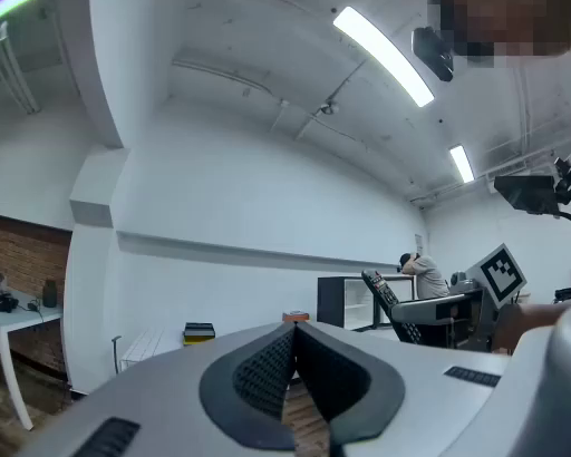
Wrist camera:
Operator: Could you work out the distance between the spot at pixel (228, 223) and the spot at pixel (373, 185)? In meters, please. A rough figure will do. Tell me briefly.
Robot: Roughly 2.6 m in a straight line.
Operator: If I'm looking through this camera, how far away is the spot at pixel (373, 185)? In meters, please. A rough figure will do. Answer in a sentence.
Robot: I'd say 2.8 m.
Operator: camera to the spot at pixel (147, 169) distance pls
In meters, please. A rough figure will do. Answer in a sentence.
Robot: The spot at pixel (147, 169) sits about 1.3 m away.
